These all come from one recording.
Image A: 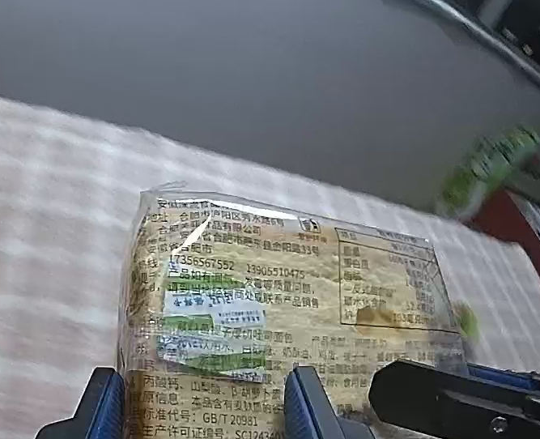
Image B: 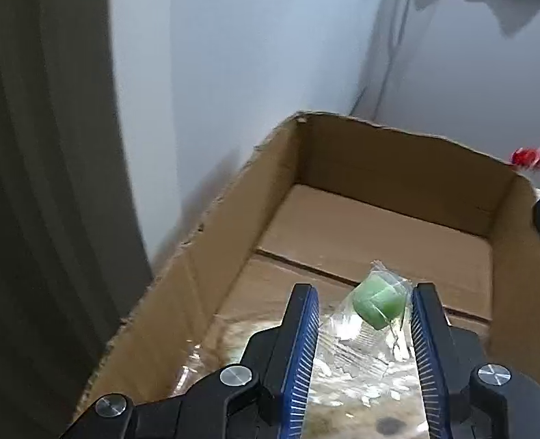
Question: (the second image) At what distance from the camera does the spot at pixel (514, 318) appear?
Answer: I'd say 19.3 centimeters.

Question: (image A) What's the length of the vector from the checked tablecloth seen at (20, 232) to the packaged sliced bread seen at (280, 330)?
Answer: Best guess: 18.7 centimeters.

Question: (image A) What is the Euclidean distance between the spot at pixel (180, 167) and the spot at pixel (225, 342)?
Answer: Best guess: 26.4 centimeters.

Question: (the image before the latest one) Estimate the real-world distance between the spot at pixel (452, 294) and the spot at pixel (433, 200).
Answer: 75.1 centimeters

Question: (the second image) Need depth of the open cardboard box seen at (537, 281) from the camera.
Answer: About 18.2 centimeters from the camera.

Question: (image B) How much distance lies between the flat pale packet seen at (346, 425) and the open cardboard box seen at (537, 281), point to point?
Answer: Somewhere around 12.3 centimeters.

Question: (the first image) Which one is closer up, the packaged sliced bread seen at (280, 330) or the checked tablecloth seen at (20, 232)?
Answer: It's the packaged sliced bread.

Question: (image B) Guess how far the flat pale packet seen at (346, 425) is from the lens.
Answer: Approximately 14.6 centimeters.

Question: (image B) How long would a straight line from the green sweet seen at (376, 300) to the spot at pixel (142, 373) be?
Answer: The distance is about 10.3 centimeters.

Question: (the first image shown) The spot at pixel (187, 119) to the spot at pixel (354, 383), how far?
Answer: Estimated: 76.3 centimeters.

